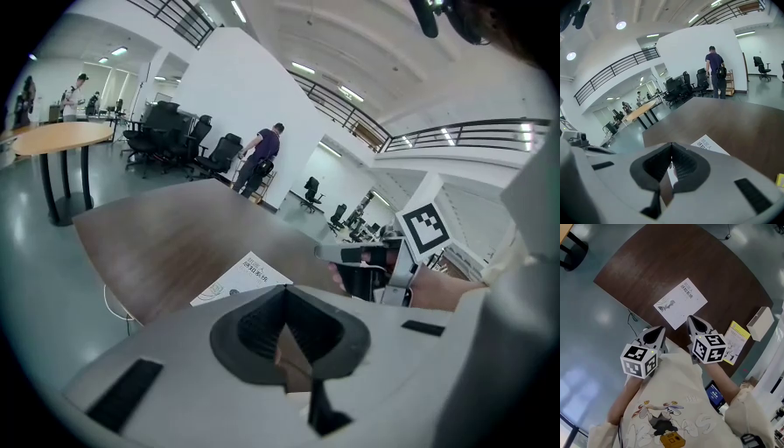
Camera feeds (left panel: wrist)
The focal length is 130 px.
Depth check: which is nearer the camera, the book @ (241, 276) or the surface at (216, 110)?
book @ (241, 276)
Please estimate how far the book @ (241, 276) lies from the surface at (319, 212). In metres, please.
5.42
The surface at (382, 178) and the surface at (290, 129): which one is nearer to the camera?
surface at (290, 129)
Is the surface at (319, 212) or is the surface at (253, 119) the farther one from the camera?
surface at (319, 212)
What's the camera's distance to the surface at (265, 224)? In metres, please.
0.70
Distance from the surface at (290, 129) to the surface at (399, 173)? In metres, please.
2.70
i need the depth for the surface at (399, 173)
In metres, please.
2.45
Please compute the straight-line distance between the surface at (216, 110) and the surface at (253, 119). In metres, please.
0.94
